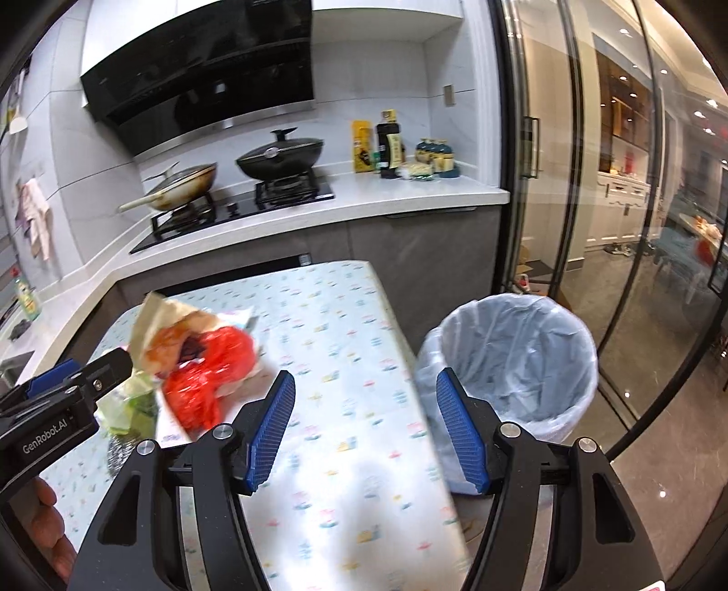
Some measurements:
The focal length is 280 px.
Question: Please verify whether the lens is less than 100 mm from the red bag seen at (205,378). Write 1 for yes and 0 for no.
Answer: 0

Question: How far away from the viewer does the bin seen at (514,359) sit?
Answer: 468 mm

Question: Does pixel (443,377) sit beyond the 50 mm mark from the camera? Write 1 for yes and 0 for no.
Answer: 1

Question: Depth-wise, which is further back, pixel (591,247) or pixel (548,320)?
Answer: pixel (591,247)

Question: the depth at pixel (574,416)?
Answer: 231 mm

